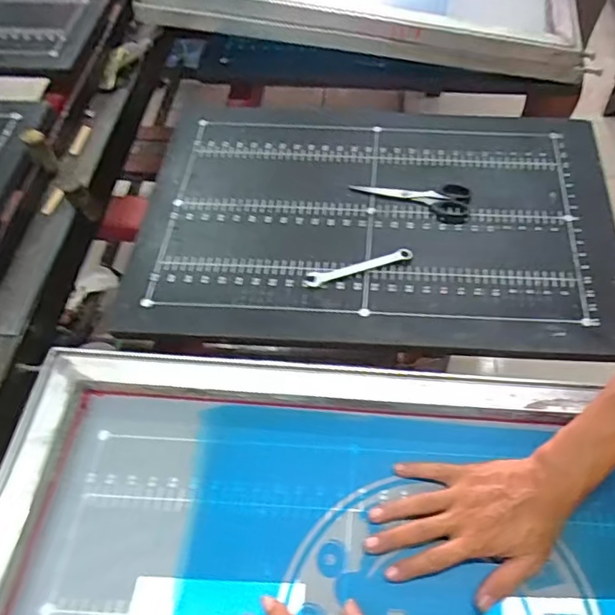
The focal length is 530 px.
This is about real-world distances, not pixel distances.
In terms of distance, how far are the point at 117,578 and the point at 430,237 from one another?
0.498 meters

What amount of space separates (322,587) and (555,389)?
0.288 m

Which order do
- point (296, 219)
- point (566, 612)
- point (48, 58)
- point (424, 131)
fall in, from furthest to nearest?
point (48, 58) → point (424, 131) → point (296, 219) → point (566, 612)

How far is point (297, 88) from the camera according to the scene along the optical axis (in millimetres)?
928

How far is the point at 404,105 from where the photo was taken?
912mm

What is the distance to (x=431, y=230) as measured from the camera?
668 millimetres

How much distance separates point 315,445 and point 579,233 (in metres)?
0.425

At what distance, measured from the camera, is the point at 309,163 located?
30.36 inches

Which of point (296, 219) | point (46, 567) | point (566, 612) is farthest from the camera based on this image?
point (296, 219)

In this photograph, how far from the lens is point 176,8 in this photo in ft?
2.874

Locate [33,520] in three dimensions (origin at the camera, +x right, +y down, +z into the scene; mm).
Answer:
(-246, 195, 491)

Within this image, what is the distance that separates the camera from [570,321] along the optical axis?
57.0 centimetres

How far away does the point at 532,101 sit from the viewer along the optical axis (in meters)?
0.866

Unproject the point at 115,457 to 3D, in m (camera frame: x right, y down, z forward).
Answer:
(-0.186, 0.149, 0.531)

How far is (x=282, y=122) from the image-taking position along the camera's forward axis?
0.843m

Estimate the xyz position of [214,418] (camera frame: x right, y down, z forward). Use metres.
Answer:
(-0.091, 0.114, 0.540)

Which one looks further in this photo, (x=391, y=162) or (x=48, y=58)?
(x=48, y=58)

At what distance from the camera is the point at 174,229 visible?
0.711 m

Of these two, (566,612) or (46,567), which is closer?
(566,612)

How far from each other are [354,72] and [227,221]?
35.4 centimetres

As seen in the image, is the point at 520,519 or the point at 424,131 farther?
the point at 424,131

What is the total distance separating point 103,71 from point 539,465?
898 millimetres

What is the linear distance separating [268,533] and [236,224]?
39.3 centimetres
